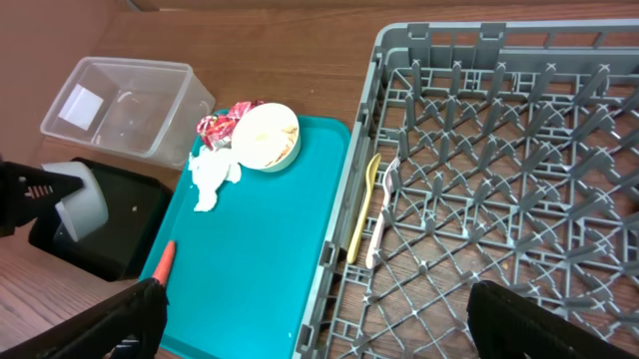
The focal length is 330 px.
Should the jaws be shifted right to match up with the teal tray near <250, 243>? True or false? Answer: False
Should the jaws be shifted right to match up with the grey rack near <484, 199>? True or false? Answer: True
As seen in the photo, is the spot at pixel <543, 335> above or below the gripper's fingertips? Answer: Below
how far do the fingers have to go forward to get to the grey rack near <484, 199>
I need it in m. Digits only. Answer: 0.302
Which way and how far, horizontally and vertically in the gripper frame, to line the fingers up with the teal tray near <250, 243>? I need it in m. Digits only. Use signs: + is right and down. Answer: (-0.109, 0.239)
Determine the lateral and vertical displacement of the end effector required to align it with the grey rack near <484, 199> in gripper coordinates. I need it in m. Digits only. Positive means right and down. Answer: (0.218, 0.130)
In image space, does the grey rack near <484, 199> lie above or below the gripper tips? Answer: Above
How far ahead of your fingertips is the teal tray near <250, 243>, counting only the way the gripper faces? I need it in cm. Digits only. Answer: 35.3
